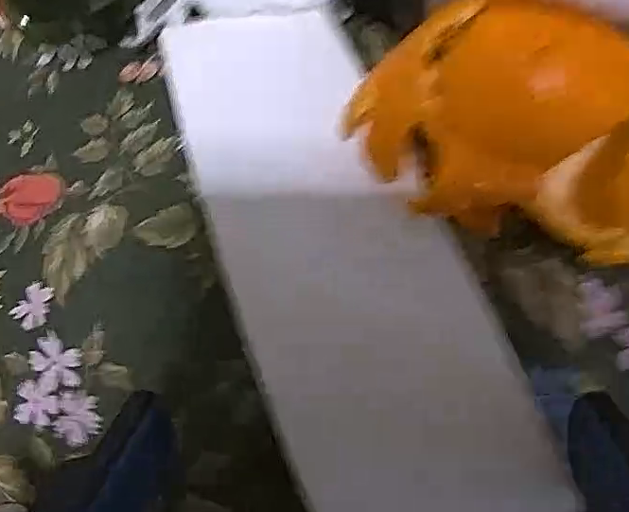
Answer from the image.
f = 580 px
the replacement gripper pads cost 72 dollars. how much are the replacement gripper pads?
72 dollars

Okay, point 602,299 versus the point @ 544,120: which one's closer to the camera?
the point @ 544,120

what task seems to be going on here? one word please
grasping

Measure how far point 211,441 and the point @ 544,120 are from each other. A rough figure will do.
4 inches

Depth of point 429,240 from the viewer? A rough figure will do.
5 inches

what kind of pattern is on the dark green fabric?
it has a floral print with leaves and flowers.

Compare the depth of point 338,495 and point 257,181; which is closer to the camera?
point 338,495

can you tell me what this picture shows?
a gripper's view of a long white box-like object on dark flowery fabric, with a shiny orange thing at the upper right and something white and crumpled at the top.

